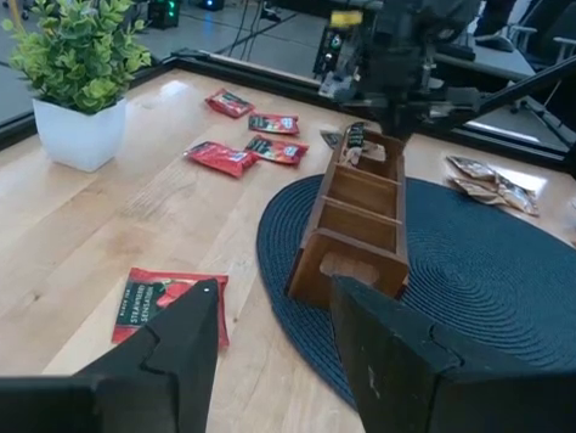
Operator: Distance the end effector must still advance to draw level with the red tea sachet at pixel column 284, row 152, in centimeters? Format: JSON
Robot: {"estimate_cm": 42.1}
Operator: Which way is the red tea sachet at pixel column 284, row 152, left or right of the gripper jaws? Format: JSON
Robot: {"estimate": "right"}
